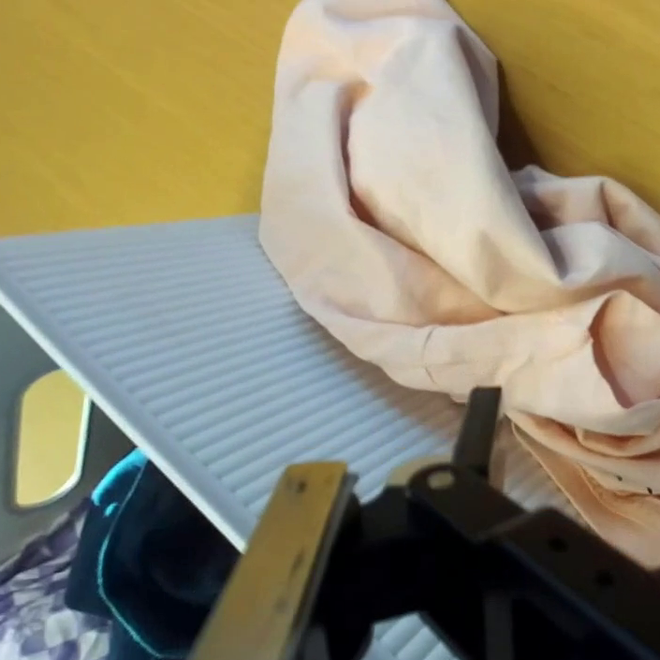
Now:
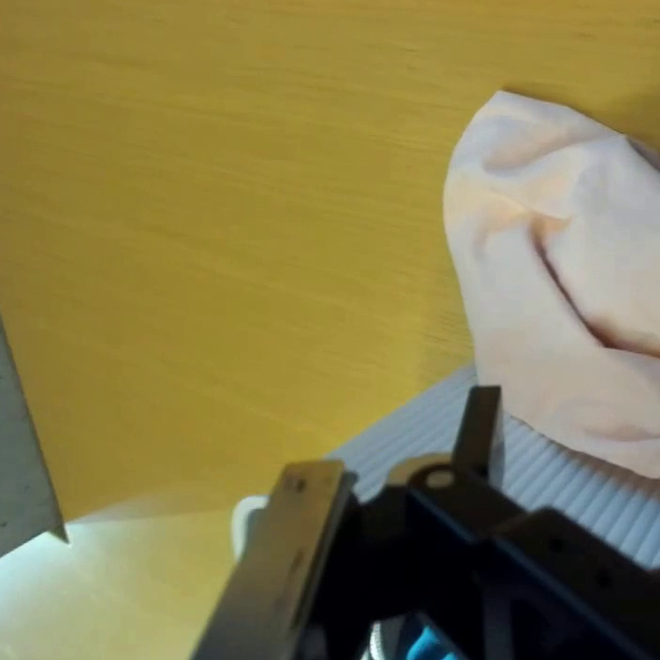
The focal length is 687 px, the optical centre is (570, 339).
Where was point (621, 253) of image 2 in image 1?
[402, 132]
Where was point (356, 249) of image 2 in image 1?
[210, 64]
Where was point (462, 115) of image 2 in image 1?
out of view
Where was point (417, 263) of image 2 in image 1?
[261, 98]
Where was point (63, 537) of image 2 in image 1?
out of view
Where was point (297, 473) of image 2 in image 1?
on the gripper
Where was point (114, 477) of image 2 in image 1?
out of view
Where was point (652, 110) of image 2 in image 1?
[501, 14]
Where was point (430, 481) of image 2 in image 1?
on the gripper
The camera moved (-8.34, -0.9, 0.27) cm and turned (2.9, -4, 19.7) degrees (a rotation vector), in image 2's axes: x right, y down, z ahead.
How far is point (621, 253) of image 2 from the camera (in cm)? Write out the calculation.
Same point in image 1: (402, 132)
Lens distortion: small
Corrected for the turn = (402, 132) rotated by (-2.9, 4, -19.7) degrees = (401, 230)
Parallax in x = 401 - 621 = -220 px
Pixels from centre = 401 - 570 = -169 px
Depth = (focal length * move right - pixels from centre * move ahead) / parallax = (687 * (-8.34) - (-169) * 0.27) / (-220) = (-5729.58 - (-45.63)) / (-220) = -5683.95 / (-220) = 25.8 cm
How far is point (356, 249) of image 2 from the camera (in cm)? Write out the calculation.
Same point in image 1: (210, 64)
Lens distortion: small
Corrected for the turn = (210, 64) rotated by (-2.9, 4, -19.7) degrees = (211, 234)
Parallax in x = 211 - 356 = -145 px
Pixels from centre = 211 - 570 = -359 px
Depth = (focal length * move right - pixels from centre * move ahead) / parallax = (687 * (-8.34) - (-359) * 0.27) / (-145) = (-5729.58 - (-96.93)) / (-145) = -5632.65 / (-145) = 38.8 cm
